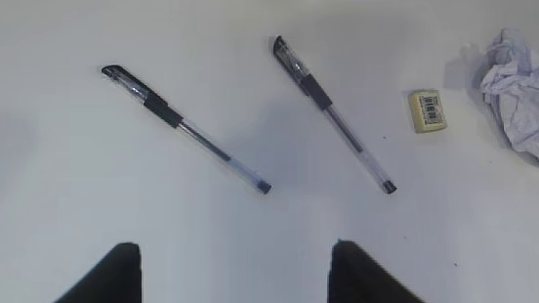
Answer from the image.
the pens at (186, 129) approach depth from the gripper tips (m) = 0.235
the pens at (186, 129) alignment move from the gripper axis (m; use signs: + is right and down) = -0.034, 0.040
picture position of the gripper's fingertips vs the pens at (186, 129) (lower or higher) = lower
